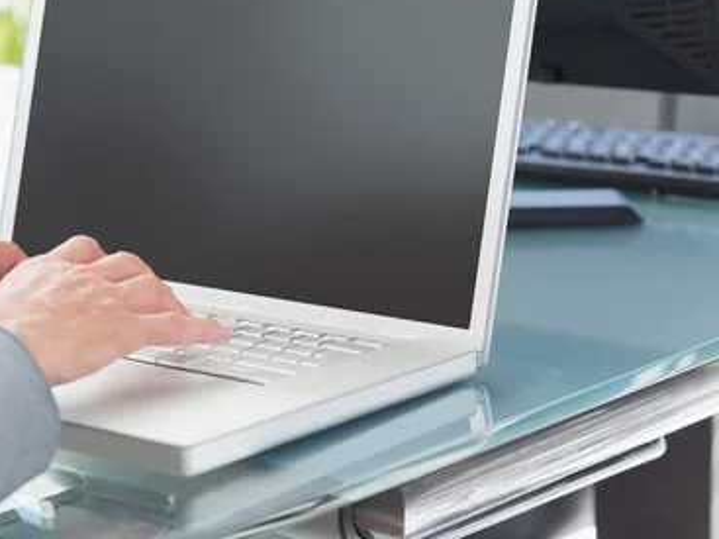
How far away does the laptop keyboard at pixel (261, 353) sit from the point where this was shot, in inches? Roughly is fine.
Roughly 63 in.
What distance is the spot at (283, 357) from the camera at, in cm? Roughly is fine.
Roughly 159 cm.
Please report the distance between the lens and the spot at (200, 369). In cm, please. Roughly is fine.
Roughly 157 cm.
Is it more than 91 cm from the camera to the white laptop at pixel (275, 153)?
Yes.
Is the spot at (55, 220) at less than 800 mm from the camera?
No.
